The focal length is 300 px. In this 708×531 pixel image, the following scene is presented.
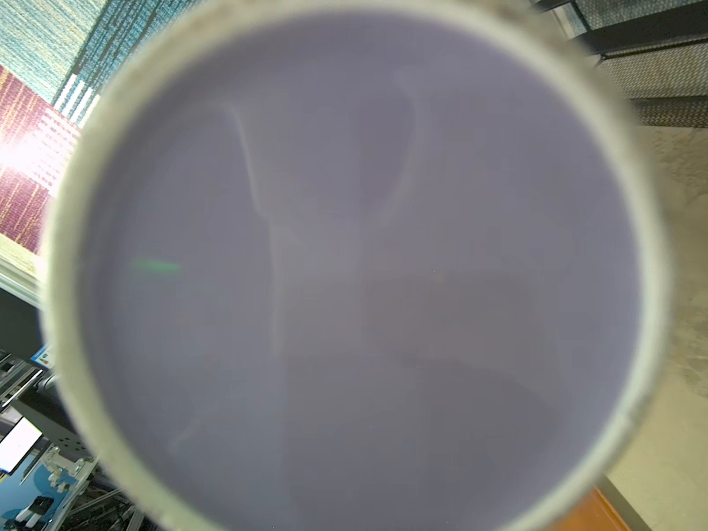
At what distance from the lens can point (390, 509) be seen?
0.069m

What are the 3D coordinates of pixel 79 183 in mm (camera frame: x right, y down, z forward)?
(-63, -18, 65)

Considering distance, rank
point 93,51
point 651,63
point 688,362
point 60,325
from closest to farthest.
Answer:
1. point 60,325
2. point 688,362
3. point 651,63
4. point 93,51

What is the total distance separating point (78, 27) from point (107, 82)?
76 millimetres

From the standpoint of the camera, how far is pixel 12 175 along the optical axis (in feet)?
1.719

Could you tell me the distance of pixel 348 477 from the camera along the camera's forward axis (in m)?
0.068

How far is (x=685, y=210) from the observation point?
0.362m

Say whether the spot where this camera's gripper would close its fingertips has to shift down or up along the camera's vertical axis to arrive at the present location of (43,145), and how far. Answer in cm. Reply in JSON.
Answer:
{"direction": "up", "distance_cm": 25.3}

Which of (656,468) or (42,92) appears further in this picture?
(42,92)

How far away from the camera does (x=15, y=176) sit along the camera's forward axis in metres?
0.526

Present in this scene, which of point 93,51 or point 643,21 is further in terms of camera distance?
point 93,51

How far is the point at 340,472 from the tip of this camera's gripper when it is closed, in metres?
0.021

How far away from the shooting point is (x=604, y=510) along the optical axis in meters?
0.265

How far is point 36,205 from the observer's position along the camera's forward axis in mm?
550

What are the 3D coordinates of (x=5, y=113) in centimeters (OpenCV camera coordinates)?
(-60.5, -24.8, 48.7)

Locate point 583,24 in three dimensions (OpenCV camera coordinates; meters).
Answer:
(0.359, -0.354, 0.480)

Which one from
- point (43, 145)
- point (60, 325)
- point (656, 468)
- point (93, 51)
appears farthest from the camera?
point (43, 145)

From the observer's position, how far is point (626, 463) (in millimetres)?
275

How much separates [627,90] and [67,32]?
2.961 ft

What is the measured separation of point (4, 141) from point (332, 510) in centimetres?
80.4

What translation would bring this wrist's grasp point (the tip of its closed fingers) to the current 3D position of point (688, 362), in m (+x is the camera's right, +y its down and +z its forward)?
(0.308, 0.032, 0.190)

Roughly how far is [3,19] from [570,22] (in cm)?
90.4

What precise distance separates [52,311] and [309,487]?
68 millimetres

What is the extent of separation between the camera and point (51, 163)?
1.727 ft

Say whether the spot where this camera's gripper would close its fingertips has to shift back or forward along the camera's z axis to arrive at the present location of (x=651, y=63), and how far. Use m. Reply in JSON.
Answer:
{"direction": "forward", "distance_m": 0.346}

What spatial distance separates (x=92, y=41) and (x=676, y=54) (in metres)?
0.862
